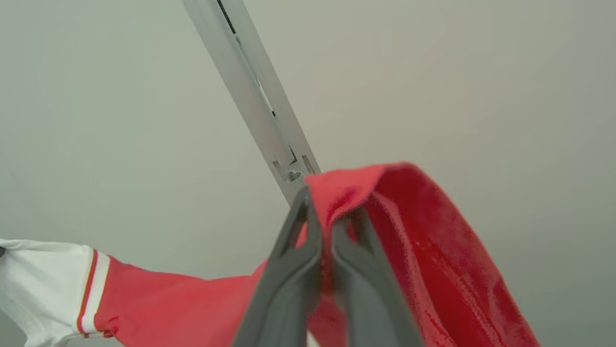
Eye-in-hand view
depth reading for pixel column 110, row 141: 67.7 cm.
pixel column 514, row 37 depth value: 40.8 cm.
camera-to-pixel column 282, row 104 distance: 53.8 cm.
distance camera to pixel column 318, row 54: 48.6 cm.
